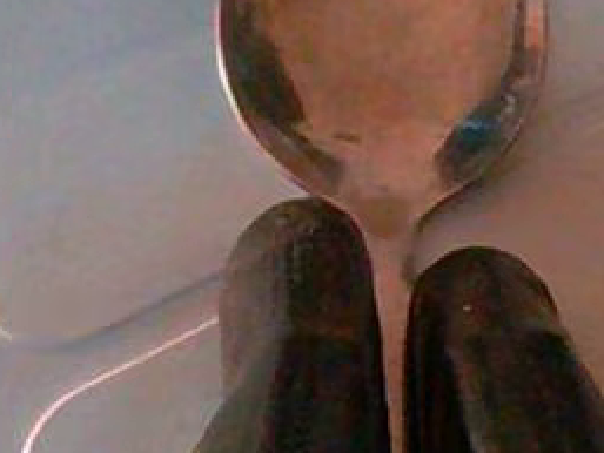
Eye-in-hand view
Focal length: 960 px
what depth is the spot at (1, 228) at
~4.4 inches
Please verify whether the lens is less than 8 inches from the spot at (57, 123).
yes
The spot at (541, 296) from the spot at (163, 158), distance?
~2.0 inches
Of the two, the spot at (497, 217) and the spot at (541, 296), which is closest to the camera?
the spot at (541, 296)
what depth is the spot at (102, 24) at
~5.0 inches
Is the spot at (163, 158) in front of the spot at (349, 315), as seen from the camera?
no
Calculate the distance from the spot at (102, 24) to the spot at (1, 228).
~1.3 inches
